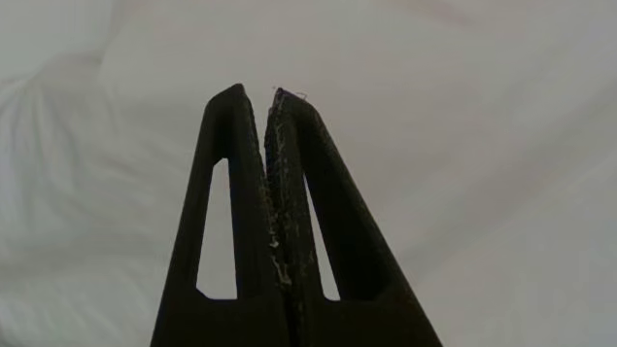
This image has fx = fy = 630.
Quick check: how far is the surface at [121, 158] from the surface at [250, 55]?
4 inches
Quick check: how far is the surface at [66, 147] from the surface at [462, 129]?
10 inches
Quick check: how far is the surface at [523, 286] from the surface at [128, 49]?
11 inches
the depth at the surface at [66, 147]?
13 inches
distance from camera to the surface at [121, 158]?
13 inches
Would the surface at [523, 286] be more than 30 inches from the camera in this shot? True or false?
false
